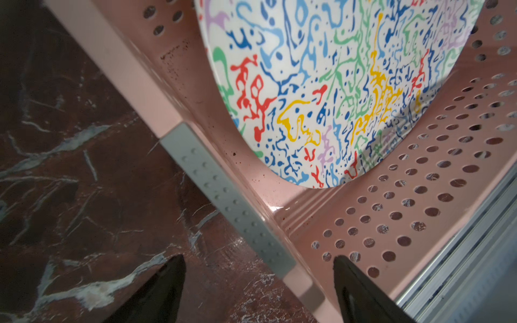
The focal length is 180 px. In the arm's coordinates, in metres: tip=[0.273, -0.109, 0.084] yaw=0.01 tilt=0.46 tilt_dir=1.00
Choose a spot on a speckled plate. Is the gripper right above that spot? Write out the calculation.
Speckled plate: pixel (331, 74)
Going straight down, the gripper lands at: (237, 214)
Error right in the picture ≈ 0.060 m
Error up in the picture ≈ 0.103 m
Picture right, in the arm's axes = (cos(yaw), sin(yaw)) = (cos(0.01), sin(0.01)) = (1.000, 0.010)
Picture up, in the arm's axes = (-sin(yaw), cos(yaw)) = (-0.010, 1.000)
Move = error right × picture right + error up × picture up = 0.060 × (1.000, 0.010) + 0.103 × (-0.010, 1.000) = (0.059, 0.104) m
Target = tip + move = (0.273, -0.109) + (0.059, 0.104) = (0.332, -0.005) m
Length of the move = √(0.059² + 0.104²) = 0.120 m
Lined up (within 0.02 m)? 0.120 ≥ 0.02, so no
